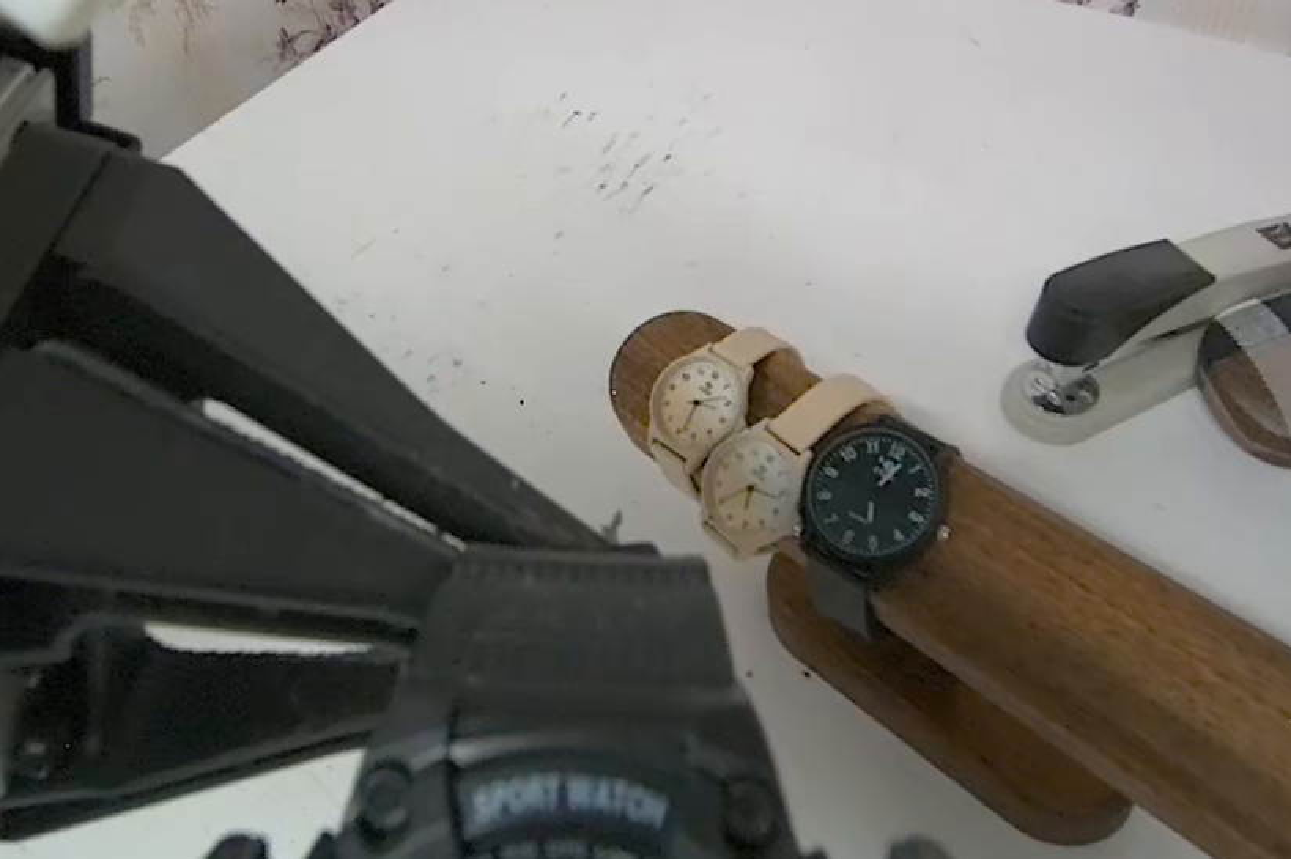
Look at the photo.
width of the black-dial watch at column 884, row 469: 40 millimeters
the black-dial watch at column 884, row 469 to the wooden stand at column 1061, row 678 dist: 68 millimeters
